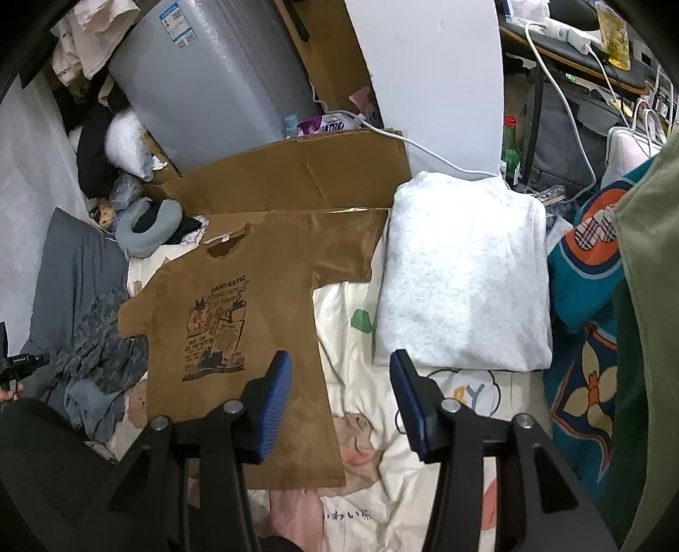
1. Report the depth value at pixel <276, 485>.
13.8 in
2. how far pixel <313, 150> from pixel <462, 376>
21.6 in
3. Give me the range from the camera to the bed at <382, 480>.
13.1 in
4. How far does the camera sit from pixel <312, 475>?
14.0 in
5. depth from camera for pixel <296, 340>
19.1 in
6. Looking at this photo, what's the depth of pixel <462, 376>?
14.9 in
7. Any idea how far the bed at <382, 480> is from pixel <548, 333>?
13.5 in
